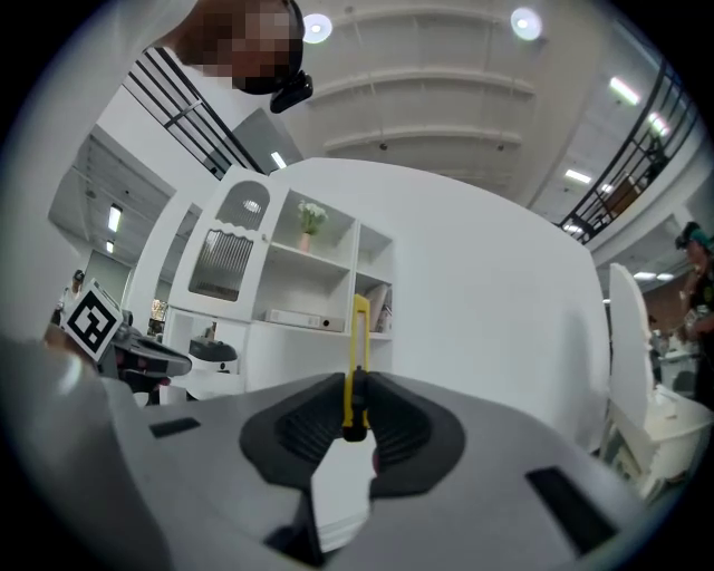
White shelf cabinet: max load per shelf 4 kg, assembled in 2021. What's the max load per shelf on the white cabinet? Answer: The max load per shelf is 4 kg.
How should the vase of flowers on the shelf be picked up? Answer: Grip the vase gently around its body and keep it upright so the flowers aren't crushed.
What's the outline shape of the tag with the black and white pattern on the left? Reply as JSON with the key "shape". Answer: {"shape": "square"}
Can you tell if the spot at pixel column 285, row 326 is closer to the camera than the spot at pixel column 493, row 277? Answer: Yes
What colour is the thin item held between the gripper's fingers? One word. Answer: Yellow
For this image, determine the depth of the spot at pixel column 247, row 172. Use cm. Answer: 59.9cm
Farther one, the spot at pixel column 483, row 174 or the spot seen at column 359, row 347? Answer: The spot at pixel column 483, row 174
